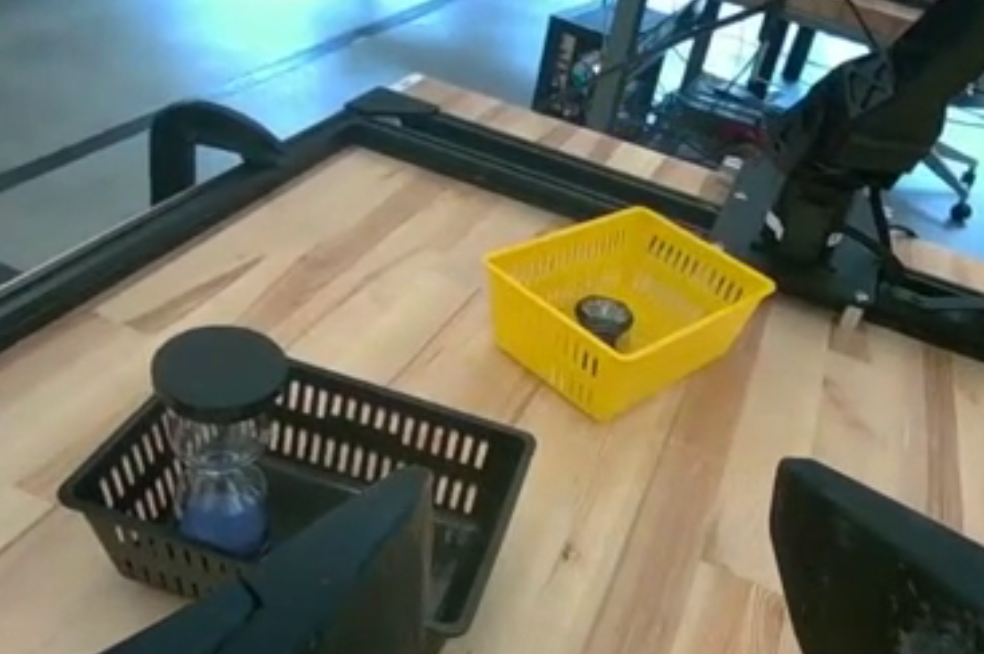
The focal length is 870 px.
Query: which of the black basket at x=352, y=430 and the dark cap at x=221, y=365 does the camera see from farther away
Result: Looks like the black basket.
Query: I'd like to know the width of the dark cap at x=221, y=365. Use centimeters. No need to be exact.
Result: I'd estimate 5 centimeters.
